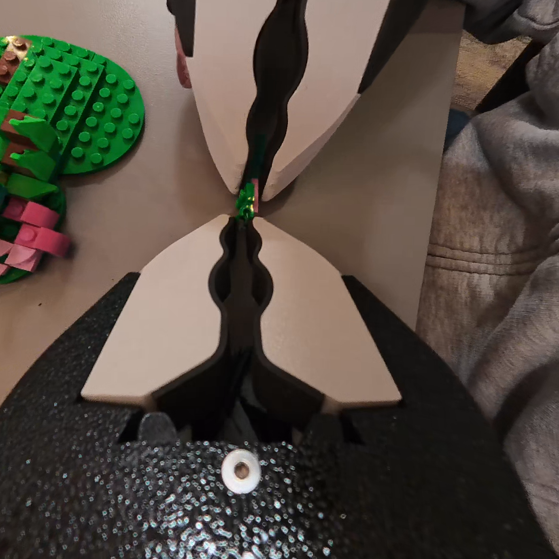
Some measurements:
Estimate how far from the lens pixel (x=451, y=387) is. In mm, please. Close to 74mm.
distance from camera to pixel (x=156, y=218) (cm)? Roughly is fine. It's 13cm away.
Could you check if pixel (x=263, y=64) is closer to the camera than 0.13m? nope
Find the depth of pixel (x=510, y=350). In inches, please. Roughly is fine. The depth is 7in.
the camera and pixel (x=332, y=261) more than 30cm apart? nope
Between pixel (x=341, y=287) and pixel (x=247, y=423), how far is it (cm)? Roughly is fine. 7cm or so.
